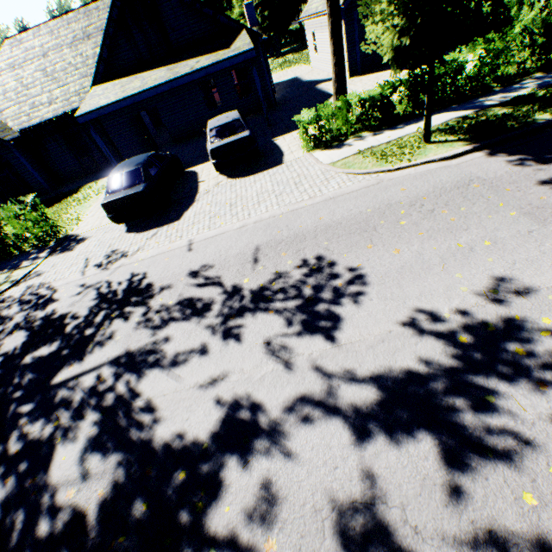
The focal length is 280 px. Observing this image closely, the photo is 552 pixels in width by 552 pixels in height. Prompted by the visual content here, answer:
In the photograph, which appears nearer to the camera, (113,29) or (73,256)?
(73,256)

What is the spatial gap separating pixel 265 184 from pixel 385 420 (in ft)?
25.4

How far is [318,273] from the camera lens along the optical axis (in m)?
5.43

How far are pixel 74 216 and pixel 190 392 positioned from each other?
12.4 metres

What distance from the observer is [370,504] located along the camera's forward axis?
9.23ft

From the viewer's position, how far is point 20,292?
857 cm

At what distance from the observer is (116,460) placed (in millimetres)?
3893

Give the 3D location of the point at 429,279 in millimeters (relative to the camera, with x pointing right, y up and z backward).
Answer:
(2554, -64, -4578)

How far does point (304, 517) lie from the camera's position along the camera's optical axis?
288 centimetres

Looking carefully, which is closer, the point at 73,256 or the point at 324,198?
the point at 324,198

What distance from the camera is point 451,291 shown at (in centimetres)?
431

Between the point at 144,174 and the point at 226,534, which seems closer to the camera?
the point at 226,534

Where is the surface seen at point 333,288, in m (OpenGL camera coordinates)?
(1.05, -0.23, -5.04)

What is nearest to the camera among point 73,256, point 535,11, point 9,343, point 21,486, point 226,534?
point 226,534

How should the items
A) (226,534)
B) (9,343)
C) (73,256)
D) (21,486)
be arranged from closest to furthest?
1. (226,534)
2. (21,486)
3. (9,343)
4. (73,256)

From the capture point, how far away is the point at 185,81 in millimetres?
12695

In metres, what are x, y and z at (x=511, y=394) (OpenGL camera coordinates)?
(2.68, -1.35, -3.14)

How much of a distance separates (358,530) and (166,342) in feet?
13.2

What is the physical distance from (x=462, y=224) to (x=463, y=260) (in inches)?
40.1

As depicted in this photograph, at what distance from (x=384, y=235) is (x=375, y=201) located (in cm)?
137

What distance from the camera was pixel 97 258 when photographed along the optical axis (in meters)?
8.73

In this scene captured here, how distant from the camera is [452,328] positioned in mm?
3883

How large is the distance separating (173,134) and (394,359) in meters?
19.3
